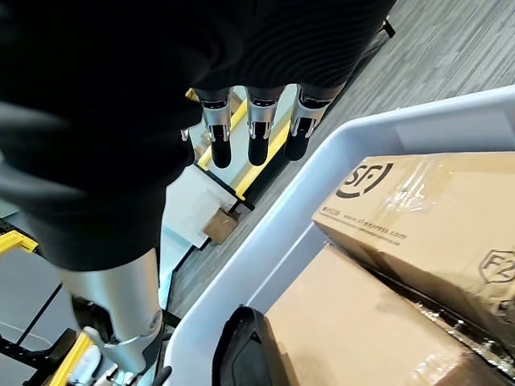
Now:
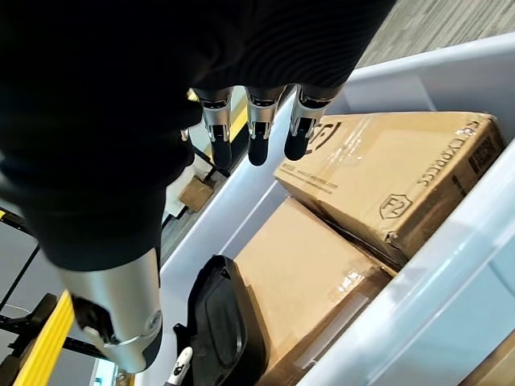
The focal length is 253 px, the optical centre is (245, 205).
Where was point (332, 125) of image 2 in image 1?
[382, 167]
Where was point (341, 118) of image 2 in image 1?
[392, 159]
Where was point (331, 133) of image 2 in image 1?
[381, 175]
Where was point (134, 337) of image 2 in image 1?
on the gripper
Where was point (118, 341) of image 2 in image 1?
on the gripper
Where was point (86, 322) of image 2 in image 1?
on the gripper
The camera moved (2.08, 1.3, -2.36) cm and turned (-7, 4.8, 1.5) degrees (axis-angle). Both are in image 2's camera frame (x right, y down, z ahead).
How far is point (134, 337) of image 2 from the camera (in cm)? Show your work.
Same point in image 1: it moves with the camera, so can't triangulate
Depth: about 10.0 cm
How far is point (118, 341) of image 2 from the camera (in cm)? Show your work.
Same point in image 1: it moves with the camera, so can't triangulate
Depth: about 9.8 cm
